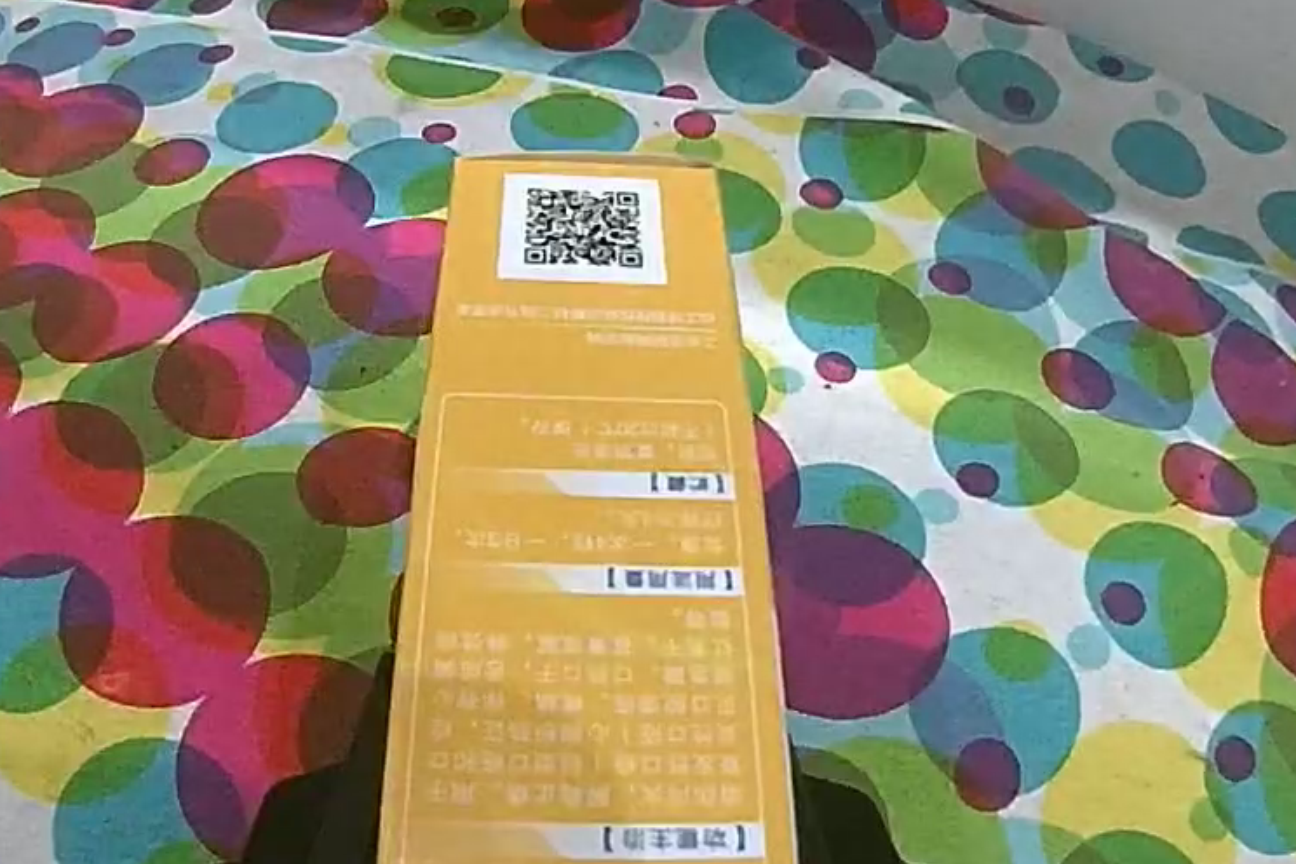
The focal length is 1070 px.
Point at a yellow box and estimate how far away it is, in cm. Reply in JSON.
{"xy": [584, 847], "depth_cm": 7.0}
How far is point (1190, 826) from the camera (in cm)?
11.8
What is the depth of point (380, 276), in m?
0.175
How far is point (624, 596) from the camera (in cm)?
8.3
